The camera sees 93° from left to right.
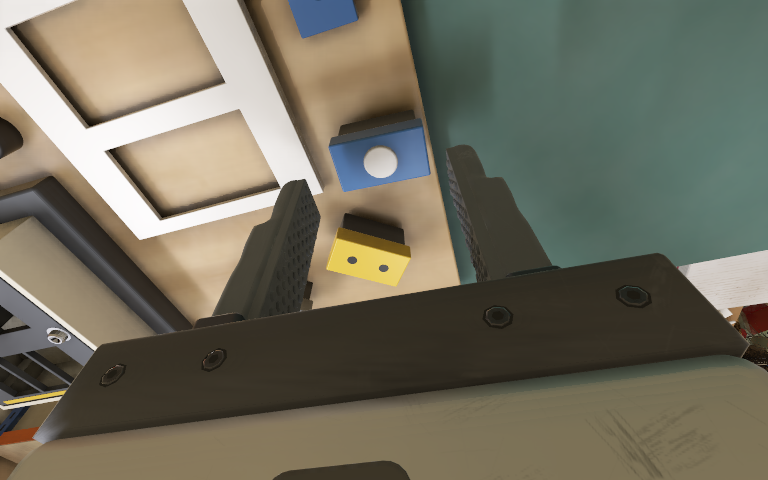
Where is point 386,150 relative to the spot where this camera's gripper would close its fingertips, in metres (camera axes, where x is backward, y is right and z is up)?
(-0.013, 0.003, 0.017)

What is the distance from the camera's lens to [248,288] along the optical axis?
0.325ft

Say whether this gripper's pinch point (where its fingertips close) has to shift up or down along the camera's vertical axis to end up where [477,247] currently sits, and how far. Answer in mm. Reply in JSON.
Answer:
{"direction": "down", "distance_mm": 25}

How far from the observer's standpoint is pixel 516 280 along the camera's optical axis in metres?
0.064

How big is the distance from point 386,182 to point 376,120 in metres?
0.032

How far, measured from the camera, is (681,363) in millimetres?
47

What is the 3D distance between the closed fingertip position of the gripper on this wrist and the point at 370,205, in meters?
0.068

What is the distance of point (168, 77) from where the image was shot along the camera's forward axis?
174 mm

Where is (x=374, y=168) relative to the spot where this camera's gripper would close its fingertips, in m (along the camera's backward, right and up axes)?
(-0.019, -0.003, 0.010)

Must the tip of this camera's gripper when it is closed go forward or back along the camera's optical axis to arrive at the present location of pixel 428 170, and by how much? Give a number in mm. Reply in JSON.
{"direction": "forward", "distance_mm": 22}

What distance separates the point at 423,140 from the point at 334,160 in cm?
4.2

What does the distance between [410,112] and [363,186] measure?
4.4 cm

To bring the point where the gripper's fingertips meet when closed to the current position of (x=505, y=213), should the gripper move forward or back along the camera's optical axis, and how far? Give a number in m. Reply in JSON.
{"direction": "back", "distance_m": 0.051}

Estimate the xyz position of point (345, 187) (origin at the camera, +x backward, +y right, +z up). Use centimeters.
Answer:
(-17.8, -1.9, 2.6)

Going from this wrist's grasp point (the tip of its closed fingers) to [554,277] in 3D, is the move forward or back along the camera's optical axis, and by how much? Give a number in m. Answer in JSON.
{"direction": "back", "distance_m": 0.088}

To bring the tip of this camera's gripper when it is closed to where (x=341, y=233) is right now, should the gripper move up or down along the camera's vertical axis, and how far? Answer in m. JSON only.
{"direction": "down", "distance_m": 0.019}

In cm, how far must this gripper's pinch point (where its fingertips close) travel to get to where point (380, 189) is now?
6.2

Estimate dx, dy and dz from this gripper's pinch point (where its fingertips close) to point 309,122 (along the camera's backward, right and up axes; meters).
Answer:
(-0.037, -0.037, 0.038)

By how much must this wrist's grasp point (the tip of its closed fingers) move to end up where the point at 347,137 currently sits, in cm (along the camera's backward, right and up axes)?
(-1.8, -1.5, 2.4)

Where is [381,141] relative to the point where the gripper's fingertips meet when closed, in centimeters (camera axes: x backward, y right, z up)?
(-1.3, 0.1, 2.1)
